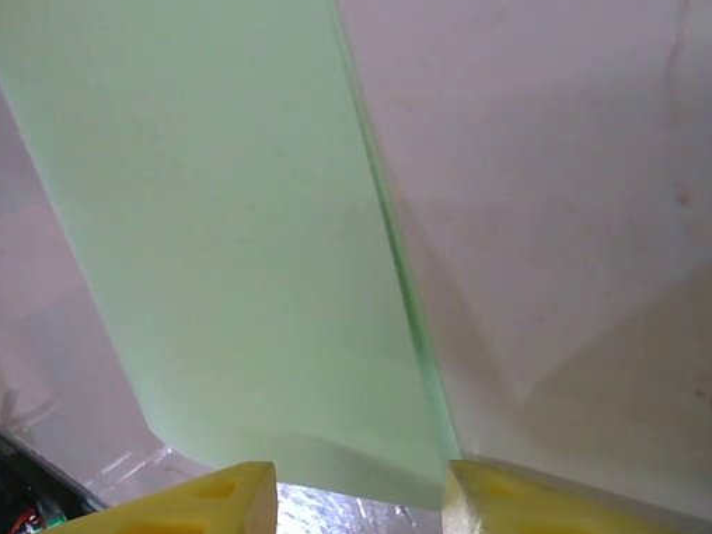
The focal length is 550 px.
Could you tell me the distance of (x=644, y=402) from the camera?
6.8 cm

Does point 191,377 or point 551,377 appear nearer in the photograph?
point 551,377

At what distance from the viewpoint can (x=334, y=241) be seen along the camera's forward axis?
90 mm

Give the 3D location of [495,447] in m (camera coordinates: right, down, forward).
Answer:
(0.023, 0.029, 0.088)

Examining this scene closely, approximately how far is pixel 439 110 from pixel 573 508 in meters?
0.055

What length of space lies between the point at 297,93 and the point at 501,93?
3.1 centimetres

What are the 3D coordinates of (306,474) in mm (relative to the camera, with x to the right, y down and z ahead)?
(-12, 50, 131)

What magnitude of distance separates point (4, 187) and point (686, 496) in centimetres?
18.6

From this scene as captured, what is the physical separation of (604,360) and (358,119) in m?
0.045

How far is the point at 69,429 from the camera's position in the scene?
0.252 m

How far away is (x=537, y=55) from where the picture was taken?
0.059m

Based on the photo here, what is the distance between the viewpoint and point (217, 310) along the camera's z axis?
12.2 cm

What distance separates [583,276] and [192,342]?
0.099 metres

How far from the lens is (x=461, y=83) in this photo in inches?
2.57

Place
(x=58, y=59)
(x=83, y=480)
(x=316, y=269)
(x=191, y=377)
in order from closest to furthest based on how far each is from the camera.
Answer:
(x=316, y=269) < (x=58, y=59) < (x=191, y=377) < (x=83, y=480)

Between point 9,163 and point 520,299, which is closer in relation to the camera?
point 520,299

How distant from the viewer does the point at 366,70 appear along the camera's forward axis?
7.2cm

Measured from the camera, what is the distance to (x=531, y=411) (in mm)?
80

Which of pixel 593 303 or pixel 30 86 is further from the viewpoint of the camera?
pixel 30 86

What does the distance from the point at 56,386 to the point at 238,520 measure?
0.198 m

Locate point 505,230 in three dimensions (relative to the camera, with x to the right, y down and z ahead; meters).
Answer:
(0.019, -0.005, 0.070)

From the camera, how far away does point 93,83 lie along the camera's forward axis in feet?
0.368

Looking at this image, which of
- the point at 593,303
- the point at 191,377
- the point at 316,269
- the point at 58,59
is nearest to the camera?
the point at 593,303
